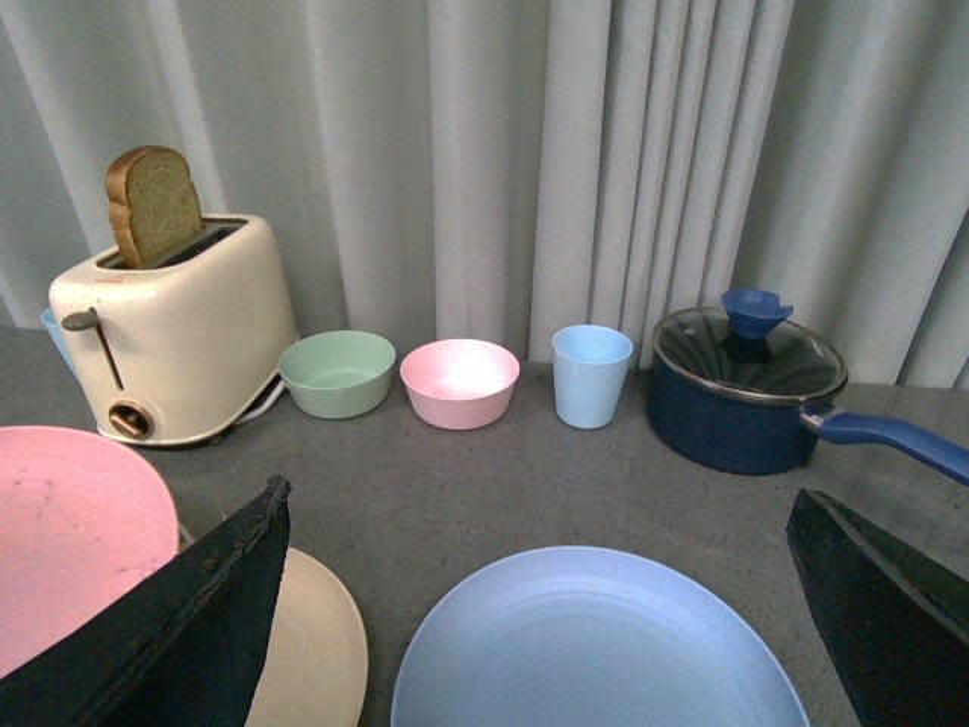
* **fingertips to the pink plate seen at (70, 530):** 0.339 metres
* **the dark blue lidded pot seen at (747, 388) left-right relation to gripper:** Right
* **left or right the cream plate seen at (312, 650):** Left
* **jaw alignment to the light blue plate seen at (597, 644):** 0.063 metres to the right, 0.273 metres down
